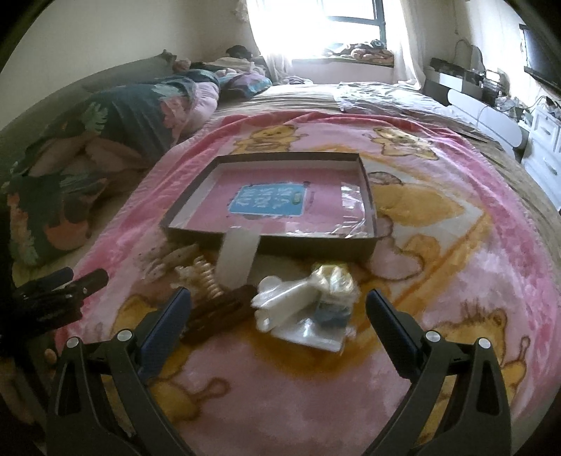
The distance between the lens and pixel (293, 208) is 327 mm.
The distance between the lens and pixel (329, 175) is 385 mm.
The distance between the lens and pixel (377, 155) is 429 mm.
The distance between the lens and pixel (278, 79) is 2104 mm.
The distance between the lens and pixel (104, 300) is 238 mm.
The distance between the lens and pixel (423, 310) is 184 mm.
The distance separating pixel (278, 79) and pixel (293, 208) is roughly 2508 mm.
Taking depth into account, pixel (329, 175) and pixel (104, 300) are 445 mm apart.
